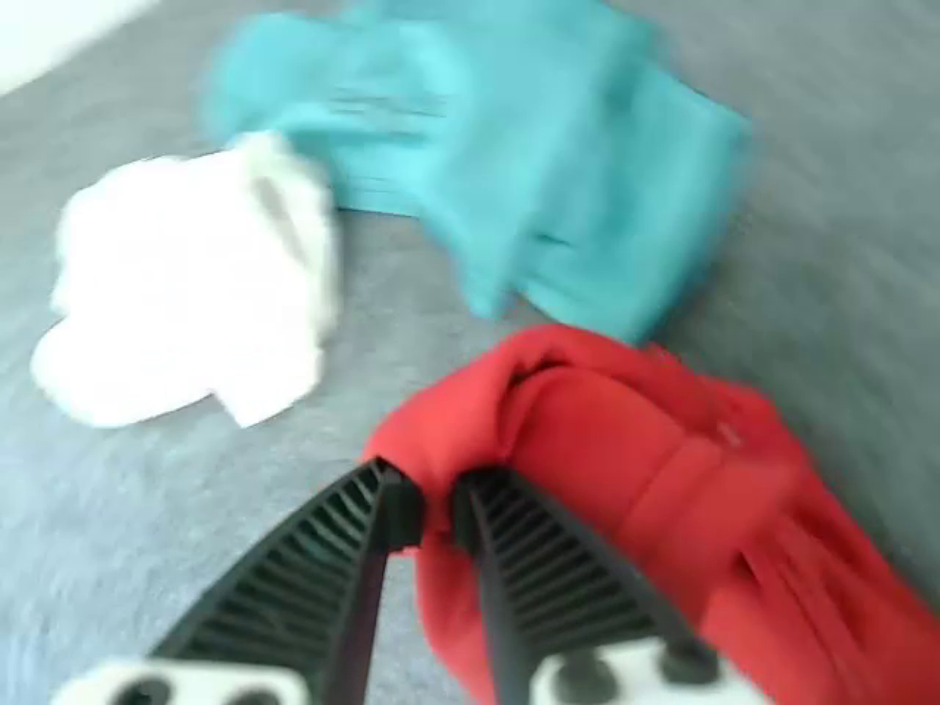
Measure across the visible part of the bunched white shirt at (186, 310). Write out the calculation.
True size ≈ 12.3 cm
Opposite edges: (186, 159), (186, 404)
Size in pixels = 404 - 159 = 245 px
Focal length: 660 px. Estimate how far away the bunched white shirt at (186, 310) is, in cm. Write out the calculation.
Depth = focal length · true size / size in pixels = 660 · 12.3 / 245 = 33.1 cm
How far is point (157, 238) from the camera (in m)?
0.32
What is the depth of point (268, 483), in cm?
32.6
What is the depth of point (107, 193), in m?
0.33
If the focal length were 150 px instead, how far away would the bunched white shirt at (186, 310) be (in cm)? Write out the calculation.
Depth = focal length · true size / size in pixels = 150 · 12.3 / 245 = 7.5 cm
